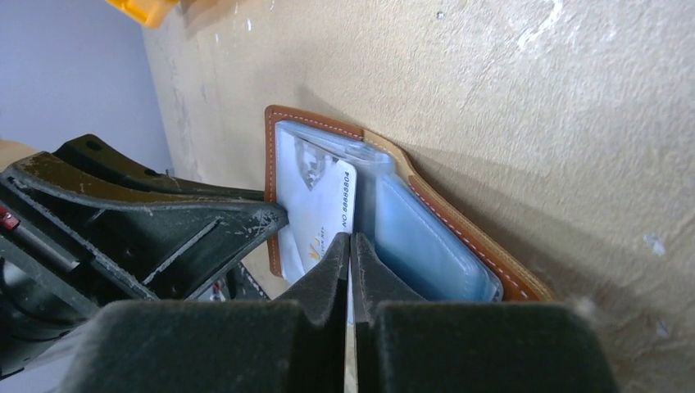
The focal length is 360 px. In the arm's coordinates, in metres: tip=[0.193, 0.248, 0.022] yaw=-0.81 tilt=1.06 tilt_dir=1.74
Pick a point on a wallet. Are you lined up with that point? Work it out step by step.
Wallet: pixel (438, 251)
Going straight down, the gripper lands at: (378, 229)
Offset right in the picture ≈ 0.048 m
Offset up in the picture ≈ 0.017 m (as if seen from straight overhead; perspective puts the point's pixel below the landing spot)
Picture right, in the arm's axes = (cos(yaw), sin(yaw)) = (cos(-0.81), sin(-0.81)) = (0.689, -0.724)
Picture up, in the arm's axes = (-sin(yaw), cos(yaw)) = (0.724, 0.689)
Move = offset right · picture right + offset up · picture up = 0.048 · (0.689, -0.724) + 0.017 · (0.724, 0.689) = (0.045, -0.023) m
Goal = tip + move = (0.193, 0.248) + (0.045, -0.023) = (0.238, 0.225) m
Length of the move = √(0.045² + (-0.023)²) = 0.051 m
Lined up (within 0.02 m)? 0.051 ≥ 0.02, so no
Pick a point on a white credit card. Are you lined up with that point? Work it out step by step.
White credit card: pixel (315, 176)
Going straight down, the gripper lands at: (378, 229)
Offset right in the picture ≈ -0.022 m
Offset up in the picture ≈ 0.022 m
Picture right, in the arm's axes = (cos(yaw), sin(yaw)) = (cos(-0.81), sin(-0.81)) = (0.689, -0.724)
Picture up, in the arm's axes = (-sin(yaw), cos(yaw)) = (0.724, 0.689)
Move = offset right · picture right + offset up · picture up = -0.022 · (0.689, -0.724) + 0.022 · (0.724, 0.689) = (0.001, 0.031) m
Goal = tip + move = (0.193, 0.248) + (0.001, 0.031) = (0.194, 0.279) m
Length of the move = √(0.001² + 0.031²) = 0.031 m
Lined up (within 0.02 m)? 0.031 ≥ 0.02, so no
